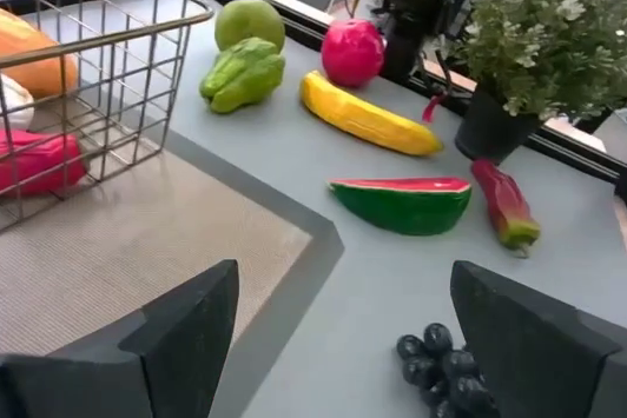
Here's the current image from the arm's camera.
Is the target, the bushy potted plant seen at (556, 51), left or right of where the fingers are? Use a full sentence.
In this image, the bushy potted plant seen at (556, 51) sits on the gripper's right.
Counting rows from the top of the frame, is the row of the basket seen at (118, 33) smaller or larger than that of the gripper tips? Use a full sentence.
The row number is smaller for the basket seen at (118, 33).
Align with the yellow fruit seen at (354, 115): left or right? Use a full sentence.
Measured against the claw, the yellow fruit seen at (354, 115) lies right.
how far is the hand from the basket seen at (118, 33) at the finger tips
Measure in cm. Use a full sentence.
The basket seen at (118, 33) sits 17.3 cm from the gripper's fingertips.
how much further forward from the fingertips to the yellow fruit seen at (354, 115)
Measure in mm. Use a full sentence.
To be level with the yellow fruit seen at (354, 115), the gripper must still advance 313 mm.
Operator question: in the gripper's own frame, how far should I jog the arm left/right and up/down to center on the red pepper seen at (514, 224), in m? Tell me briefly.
Move the gripper 0.169 m right and 0.072 m down.
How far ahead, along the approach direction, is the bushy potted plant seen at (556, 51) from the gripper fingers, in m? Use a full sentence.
Depth-wise, along the approach, the bushy potted plant seen at (556, 51) lies in front of the fingers by 0.276 m.
